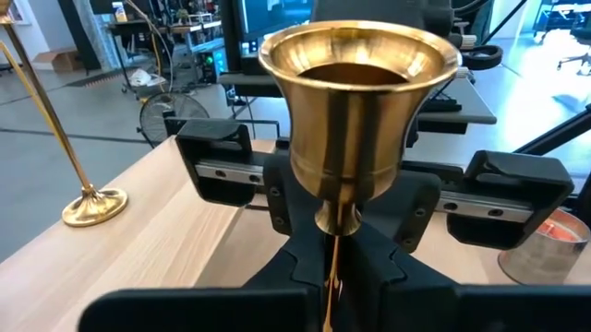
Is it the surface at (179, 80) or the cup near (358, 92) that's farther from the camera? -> the surface at (179, 80)
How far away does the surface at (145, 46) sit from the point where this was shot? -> around 409 cm
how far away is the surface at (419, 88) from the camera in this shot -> around 6 cm
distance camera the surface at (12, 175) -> around 244 cm
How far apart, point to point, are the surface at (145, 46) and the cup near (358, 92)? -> around 485 cm
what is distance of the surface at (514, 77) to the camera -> around 421 cm
